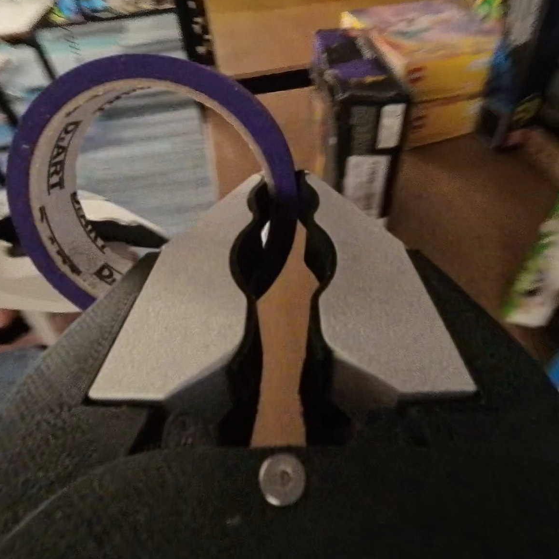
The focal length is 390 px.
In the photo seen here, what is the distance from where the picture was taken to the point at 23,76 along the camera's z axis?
362.9 centimetres

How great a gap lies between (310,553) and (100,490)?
27mm

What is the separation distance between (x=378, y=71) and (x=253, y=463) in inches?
9.33

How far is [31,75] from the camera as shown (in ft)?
11.840

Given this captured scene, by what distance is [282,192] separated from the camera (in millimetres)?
122

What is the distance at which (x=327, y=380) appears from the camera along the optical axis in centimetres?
7.7

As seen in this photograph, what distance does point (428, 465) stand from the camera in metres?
0.056

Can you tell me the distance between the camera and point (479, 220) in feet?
1.092

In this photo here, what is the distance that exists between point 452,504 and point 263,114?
0.327ft

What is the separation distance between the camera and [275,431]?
0.246m

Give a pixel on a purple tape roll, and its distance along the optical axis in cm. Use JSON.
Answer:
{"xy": [147, 177], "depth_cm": 239.5}

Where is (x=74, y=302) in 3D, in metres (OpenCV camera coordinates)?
(-0.075, 0.006, 0.148)

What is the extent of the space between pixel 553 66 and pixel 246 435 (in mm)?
392

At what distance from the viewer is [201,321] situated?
80 mm

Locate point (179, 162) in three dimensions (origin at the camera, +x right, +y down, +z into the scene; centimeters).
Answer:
(-66.0, -79.8, 246.8)
